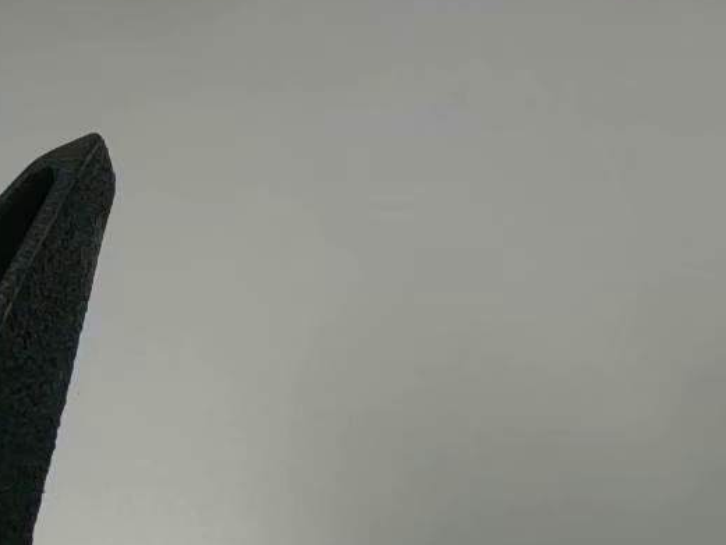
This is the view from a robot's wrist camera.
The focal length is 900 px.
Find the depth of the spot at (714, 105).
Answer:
343 millimeters
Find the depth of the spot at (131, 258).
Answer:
304 millimeters
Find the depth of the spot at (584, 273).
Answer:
286 millimeters
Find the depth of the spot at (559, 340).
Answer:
269 millimeters
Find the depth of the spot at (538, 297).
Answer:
281 millimeters
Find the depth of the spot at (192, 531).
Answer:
236 millimeters
